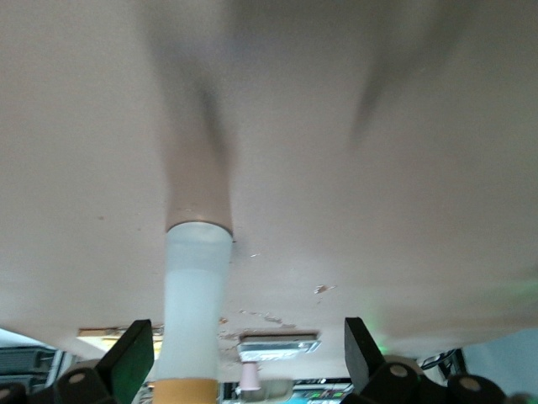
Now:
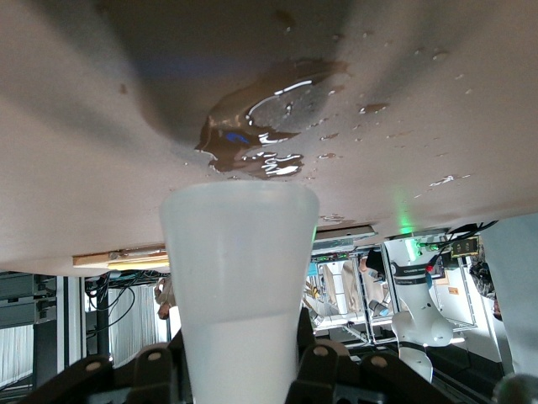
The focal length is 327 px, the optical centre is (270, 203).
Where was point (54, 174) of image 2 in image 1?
[103, 256]
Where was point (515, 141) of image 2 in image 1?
[328, 264]
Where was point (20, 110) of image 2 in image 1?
[105, 231]
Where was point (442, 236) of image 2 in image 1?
hidden
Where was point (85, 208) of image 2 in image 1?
[107, 279]
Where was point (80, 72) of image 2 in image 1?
[127, 223]
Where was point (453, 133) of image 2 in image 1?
[282, 256]
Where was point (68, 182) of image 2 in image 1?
[106, 261]
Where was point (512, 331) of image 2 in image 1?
out of view
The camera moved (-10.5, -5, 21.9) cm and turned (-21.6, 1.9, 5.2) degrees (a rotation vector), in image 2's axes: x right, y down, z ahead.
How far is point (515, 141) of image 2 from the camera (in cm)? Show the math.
In image 1: (328, 264)
Lens distortion: small
With the camera's turn undone = (328, 264) rotated by (21.6, -1.9, -5.2) degrees = (317, 134)
Disparity in x = 317 − 515 = -198 px
Pixels from centre = 317 − 270 = 47 px
Depth = (focal length × move right − pixels from centre × move ahead) ÷ disparity = (327 × (-10.5) − 47 × 21.9) ÷ (-198) = (-3433.5 − 1029.3) ÷ (-198) = -4462.8 ÷ (-198) = 22.5 cm
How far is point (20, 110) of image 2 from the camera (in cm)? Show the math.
In image 1: (105, 231)
Lens distortion: small
With the camera's turn undone = (105, 231) rotated by (21.6, -1.9, -5.2) degrees = (83, 121)
Disparity in x = 83 − 20 = 63 px
Pixels from centre = 83 − 270 = -187 px
Depth = (focal length × move right − pixels from centre × move ahead) ÷ disparity = (327 × (-10.5) − (-187) × 21.9) ÷ 63 = (-3433.5 − (-4095.3)) ÷ 63 = 661.8 ÷ 63 = 10.5 cm
